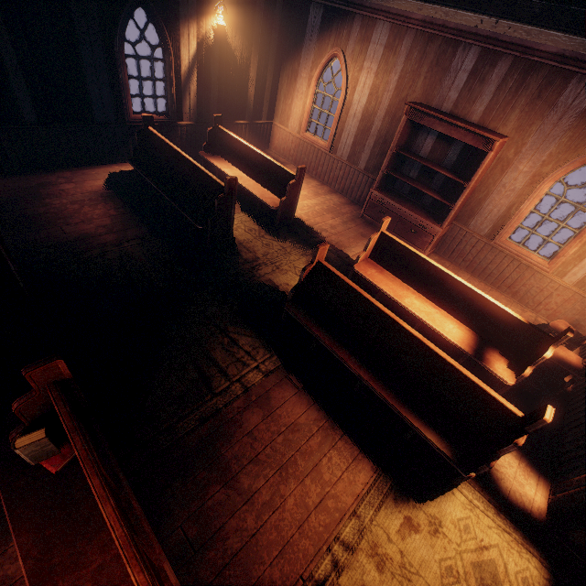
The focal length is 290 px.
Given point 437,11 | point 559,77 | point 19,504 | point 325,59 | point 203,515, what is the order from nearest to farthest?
point 19,504
point 203,515
point 559,77
point 437,11
point 325,59

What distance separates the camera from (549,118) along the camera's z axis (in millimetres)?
5086

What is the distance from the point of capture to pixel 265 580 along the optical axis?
2.48 metres

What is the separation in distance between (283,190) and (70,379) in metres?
5.27

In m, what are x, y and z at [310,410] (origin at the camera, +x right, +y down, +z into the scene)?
(0.22, 1.46, 3.64)

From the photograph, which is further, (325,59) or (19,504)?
(325,59)

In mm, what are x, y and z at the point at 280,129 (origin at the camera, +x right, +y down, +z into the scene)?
(-392, -5177, 9281)

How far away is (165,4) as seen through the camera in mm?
5883

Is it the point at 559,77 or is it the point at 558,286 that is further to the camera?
the point at 558,286

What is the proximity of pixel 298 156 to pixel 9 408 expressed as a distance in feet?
28.9

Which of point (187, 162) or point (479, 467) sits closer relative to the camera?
point (479, 467)

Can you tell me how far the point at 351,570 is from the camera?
8.59 ft

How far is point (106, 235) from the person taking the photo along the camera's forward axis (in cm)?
511

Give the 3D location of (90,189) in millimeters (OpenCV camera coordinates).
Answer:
(-4145, -2105, 5988)

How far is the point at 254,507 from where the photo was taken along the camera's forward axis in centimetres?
282

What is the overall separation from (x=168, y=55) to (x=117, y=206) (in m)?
3.59

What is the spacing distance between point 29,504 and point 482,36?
868 cm

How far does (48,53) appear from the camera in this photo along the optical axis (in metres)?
5.21

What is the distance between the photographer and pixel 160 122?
23.2 feet

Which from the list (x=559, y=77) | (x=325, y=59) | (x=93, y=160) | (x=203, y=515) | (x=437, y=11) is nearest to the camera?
(x=203, y=515)

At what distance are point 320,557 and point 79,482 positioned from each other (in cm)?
216

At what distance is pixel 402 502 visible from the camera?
3.10m

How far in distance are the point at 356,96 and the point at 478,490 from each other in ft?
26.8
